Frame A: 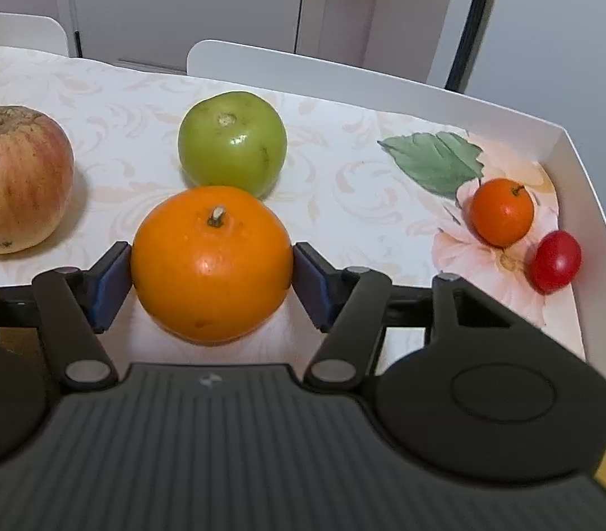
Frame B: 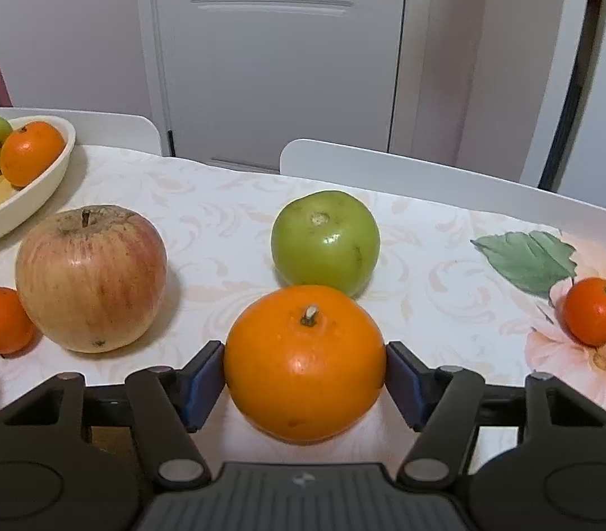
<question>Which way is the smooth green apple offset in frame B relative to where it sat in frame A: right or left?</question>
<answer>Right.</answer>
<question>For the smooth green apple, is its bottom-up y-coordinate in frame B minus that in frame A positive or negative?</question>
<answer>Negative.</answer>
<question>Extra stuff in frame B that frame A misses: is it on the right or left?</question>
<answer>Left.</answer>
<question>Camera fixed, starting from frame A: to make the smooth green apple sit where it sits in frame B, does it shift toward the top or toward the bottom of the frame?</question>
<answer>Toward the bottom.</answer>
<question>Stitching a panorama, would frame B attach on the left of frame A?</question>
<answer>Yes.</answer>
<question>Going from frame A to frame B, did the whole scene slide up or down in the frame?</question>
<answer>Down.</answer>
